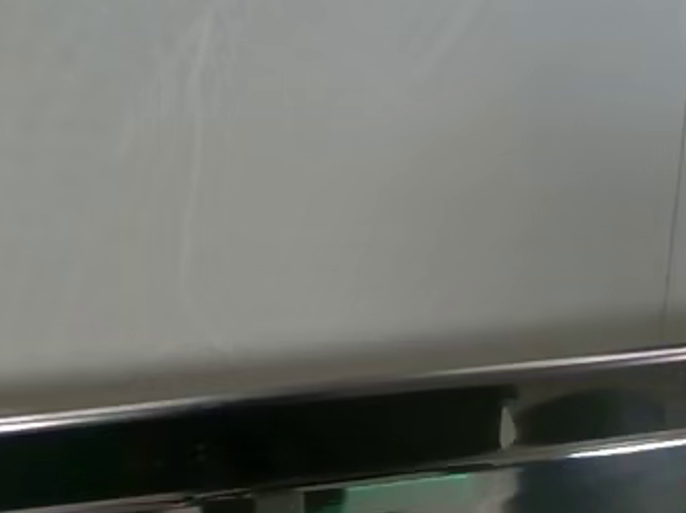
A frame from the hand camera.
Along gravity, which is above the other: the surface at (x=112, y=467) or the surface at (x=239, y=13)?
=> surface at (x=112, y=467)
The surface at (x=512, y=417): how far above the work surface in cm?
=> 3.2
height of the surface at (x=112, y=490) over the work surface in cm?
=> 3.2
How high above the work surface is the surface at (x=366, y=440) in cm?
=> 3.2
